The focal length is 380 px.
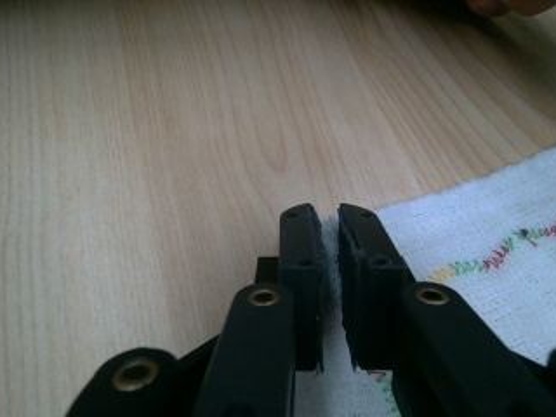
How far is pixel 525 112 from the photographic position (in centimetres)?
16.0

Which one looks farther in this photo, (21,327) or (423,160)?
(423,160)

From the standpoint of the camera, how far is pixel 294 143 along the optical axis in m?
0.14

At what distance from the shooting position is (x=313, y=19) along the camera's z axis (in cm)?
16.8

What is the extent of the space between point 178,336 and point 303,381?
3.9cm

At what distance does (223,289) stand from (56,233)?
51mm

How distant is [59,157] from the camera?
122mm

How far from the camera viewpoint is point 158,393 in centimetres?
5.2

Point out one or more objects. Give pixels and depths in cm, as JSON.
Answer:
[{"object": "cloth", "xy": [553, 261], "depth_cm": 10.7}]

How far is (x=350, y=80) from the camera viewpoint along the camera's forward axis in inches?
6.06

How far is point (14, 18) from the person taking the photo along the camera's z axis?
0.15 metres

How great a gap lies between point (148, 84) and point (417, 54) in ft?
0.38

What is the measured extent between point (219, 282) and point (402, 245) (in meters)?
0.05

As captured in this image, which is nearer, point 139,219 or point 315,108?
point 139,219

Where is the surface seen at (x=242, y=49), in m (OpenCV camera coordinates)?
(-0.014, -0.065, 0.154)

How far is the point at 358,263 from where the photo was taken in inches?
3.01

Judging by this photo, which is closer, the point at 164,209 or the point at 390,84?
the point at 164,209

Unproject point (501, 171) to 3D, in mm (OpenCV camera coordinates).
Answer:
(86, -14, 142)
